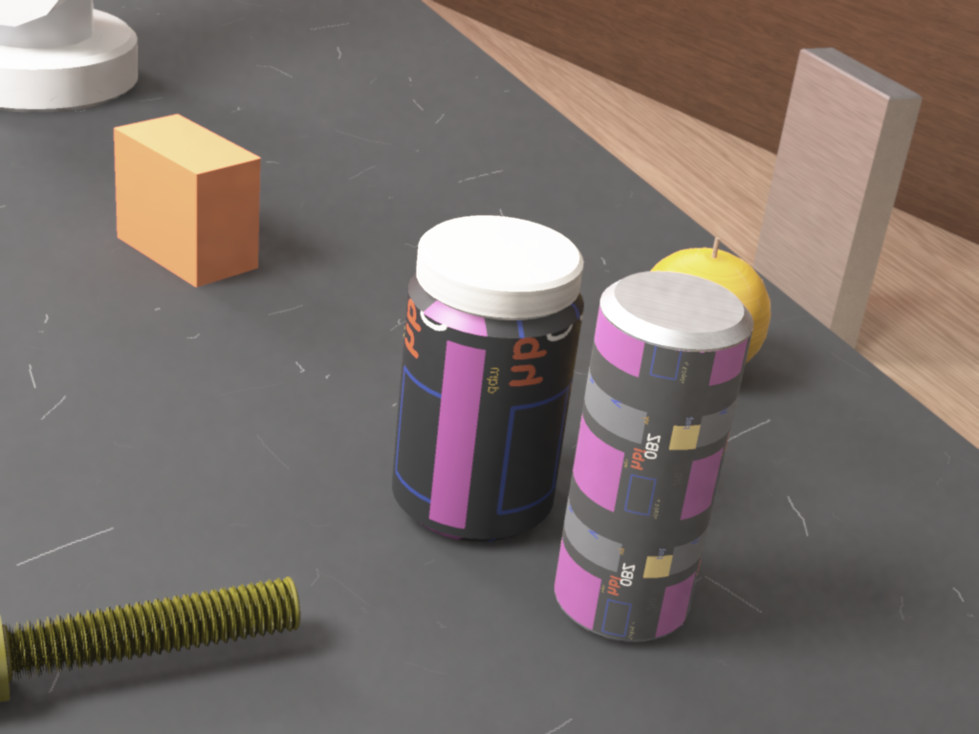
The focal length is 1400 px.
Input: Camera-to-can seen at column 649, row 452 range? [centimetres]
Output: ~48.2 centimetres
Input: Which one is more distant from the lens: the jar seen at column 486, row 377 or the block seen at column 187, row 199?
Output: the block
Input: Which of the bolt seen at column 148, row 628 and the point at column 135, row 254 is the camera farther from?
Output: the point at column 135, row 254
